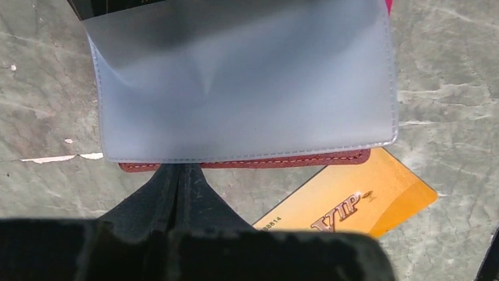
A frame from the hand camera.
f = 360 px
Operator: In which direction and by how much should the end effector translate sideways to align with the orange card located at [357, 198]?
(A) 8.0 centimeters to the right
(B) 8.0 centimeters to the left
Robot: (A) 8.0 centimeters to the right
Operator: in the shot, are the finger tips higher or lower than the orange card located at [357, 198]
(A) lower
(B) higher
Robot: (B) higher
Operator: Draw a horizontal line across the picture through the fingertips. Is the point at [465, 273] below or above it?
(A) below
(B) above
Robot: (A) below
